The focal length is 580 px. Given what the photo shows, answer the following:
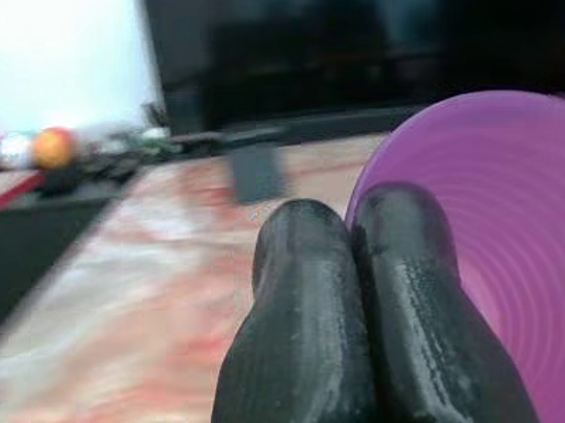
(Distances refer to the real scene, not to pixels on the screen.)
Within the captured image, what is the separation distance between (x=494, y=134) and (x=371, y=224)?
0.167 ft

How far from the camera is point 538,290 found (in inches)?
5.59

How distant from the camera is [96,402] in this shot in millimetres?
366

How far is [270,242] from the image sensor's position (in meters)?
0.096

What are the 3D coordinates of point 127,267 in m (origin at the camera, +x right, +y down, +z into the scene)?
(-0.148, 0.053, 0.555)

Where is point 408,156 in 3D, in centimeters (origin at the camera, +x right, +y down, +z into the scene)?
(2.8, -1.2, 12.6)

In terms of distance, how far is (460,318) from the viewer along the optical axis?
6.7 cm

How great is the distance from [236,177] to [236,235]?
0.336ft

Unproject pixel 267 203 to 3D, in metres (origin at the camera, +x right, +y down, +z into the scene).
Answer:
(-0.017, -0.010, 0.667)

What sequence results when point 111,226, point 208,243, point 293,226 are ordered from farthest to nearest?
point 111,226
point 208,243
point 293,226

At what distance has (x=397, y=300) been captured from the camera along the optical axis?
0.232 ft

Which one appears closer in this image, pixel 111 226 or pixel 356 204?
pixel 356 204

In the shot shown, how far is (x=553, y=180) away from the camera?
13.2cm

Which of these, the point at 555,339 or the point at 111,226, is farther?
the point at 111,226

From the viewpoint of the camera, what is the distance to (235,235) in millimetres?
590

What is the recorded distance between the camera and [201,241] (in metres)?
0.591

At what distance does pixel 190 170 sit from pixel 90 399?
520mm

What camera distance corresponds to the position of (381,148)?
0.389ft

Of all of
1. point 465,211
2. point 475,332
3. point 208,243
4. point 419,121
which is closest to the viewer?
point 475,332

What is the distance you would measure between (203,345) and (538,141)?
324mm

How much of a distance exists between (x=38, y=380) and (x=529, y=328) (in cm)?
35.6

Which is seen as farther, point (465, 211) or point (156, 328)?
point (156, 328)
